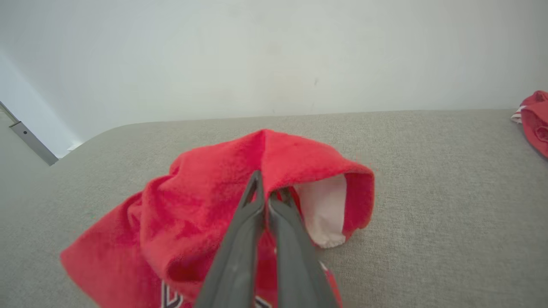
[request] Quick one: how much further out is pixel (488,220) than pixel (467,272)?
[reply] 0.8 inches.
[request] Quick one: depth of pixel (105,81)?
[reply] 25.6 inches.
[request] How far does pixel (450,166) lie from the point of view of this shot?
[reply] 8.0 inches.
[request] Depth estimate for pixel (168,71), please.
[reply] 22.5 inches.
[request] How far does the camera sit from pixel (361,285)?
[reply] 5.6 inches.
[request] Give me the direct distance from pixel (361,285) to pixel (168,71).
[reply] 25.9 inches.
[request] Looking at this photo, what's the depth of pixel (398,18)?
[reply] 14.6 inches.
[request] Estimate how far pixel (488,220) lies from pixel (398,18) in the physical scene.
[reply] 15.4 inches.
